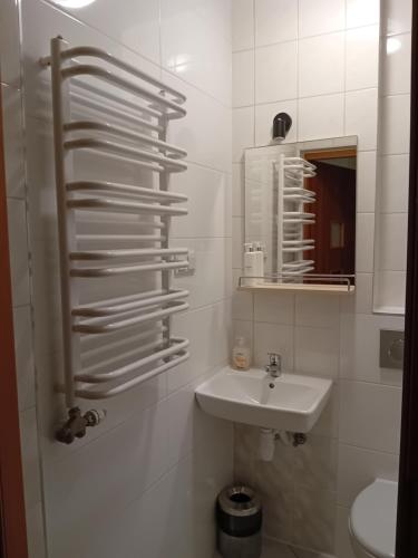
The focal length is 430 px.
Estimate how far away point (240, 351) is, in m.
2.12
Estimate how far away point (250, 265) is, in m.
2.08
